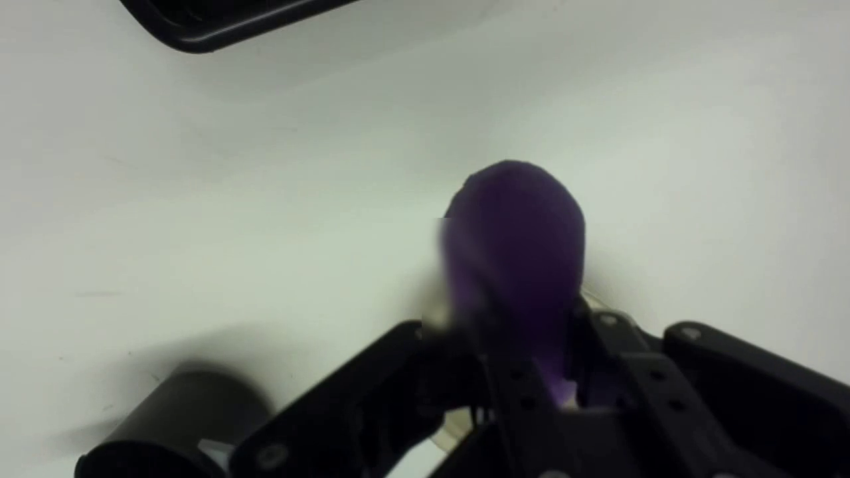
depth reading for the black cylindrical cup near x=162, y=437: 32 cm
